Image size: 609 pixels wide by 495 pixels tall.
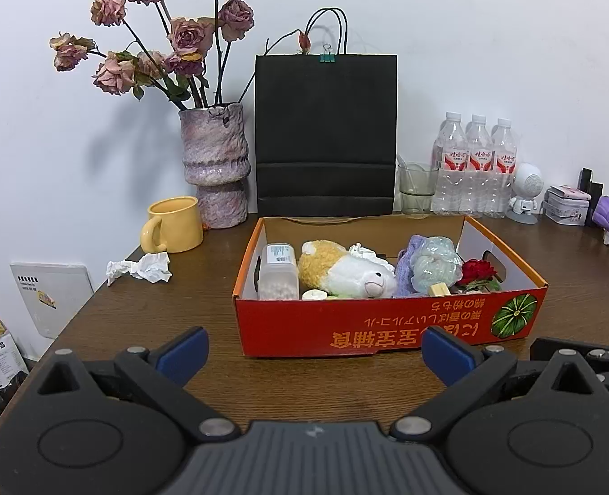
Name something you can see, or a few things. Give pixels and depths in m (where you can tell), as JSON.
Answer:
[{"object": "clear bag", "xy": [435, 262]}, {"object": "glass", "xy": [417, 188]}, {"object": "clear plastic jar", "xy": [278, 271]}, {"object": "black paper bag", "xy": [326, 134], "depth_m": 0.567}, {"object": "red-orange cardboard box", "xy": [363, 327], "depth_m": 0.301}, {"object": "yellow-white plush toy", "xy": [345, 269], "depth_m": 0.375}]

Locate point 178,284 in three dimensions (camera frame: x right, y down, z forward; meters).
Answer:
(-0.186, 0.054, 0.469)

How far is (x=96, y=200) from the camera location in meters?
0.758

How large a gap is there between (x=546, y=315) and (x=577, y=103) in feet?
2.040

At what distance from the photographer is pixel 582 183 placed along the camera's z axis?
64.5cm

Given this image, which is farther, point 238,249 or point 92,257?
point 92,257

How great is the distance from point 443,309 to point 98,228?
86.1 cm

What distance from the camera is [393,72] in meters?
0.506

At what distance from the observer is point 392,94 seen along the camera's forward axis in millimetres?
523

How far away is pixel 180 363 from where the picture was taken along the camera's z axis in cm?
11.4

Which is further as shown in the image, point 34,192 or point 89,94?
point 34,192

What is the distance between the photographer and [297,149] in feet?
1.903

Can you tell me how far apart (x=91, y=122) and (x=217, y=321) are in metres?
0.650

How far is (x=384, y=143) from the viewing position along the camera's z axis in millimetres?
562

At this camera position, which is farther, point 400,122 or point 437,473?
point 400,122

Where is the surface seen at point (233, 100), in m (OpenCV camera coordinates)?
(-0.150, -0.307, 0.643)

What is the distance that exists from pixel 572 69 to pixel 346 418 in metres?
0.900

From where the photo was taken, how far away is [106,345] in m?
0.343
